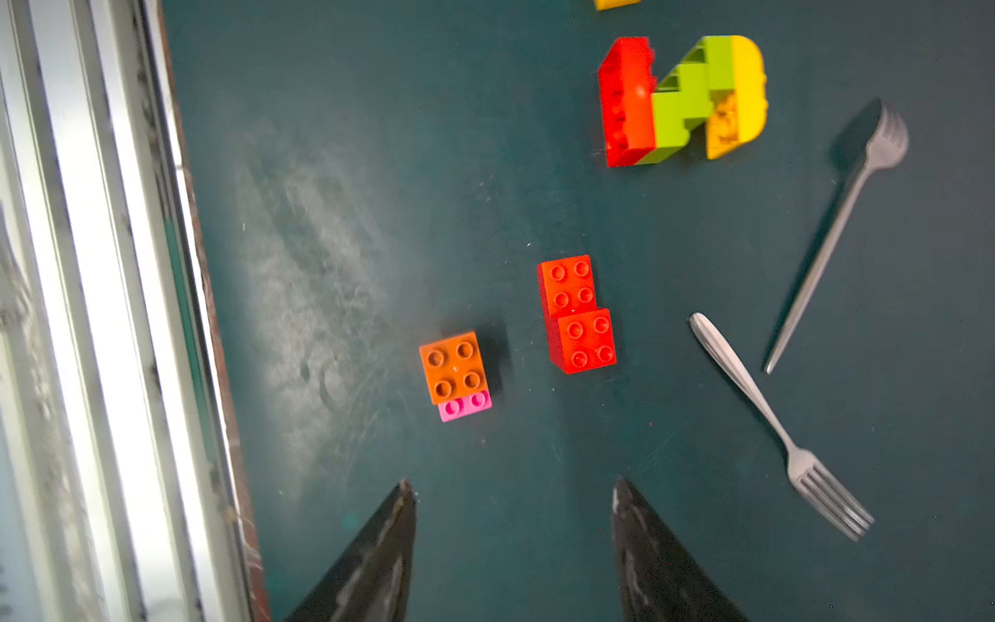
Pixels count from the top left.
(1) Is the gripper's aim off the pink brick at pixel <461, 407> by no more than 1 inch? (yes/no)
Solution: no
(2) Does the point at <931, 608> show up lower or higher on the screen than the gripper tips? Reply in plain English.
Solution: In the photo, the point at <931, 608> appears lower than the gripper tips.
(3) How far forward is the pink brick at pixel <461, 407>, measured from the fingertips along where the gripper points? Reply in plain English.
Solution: The forward offset of the pink brick at pixel <461, 407> from the gripper's fingertips along the approach axis is 0.102 meters.
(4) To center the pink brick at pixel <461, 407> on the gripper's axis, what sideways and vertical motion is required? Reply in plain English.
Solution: To line the gripper up with the pink brick at pixel <461, 407> in its own frame, it should move 0.028 meters left and 0.059 meters down.
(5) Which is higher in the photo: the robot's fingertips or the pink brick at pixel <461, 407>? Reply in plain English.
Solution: The pink brick at pixel <461, 407> is higher in the photo.
